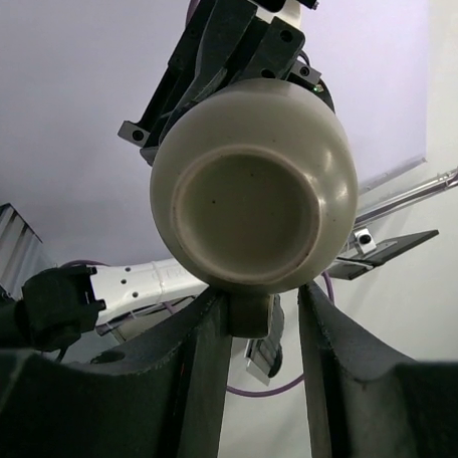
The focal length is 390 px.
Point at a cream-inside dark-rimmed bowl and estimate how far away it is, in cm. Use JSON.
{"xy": [253, 188], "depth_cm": 10.3}
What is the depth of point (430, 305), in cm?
135.0
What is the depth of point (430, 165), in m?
1.024
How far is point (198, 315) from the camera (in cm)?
10.3
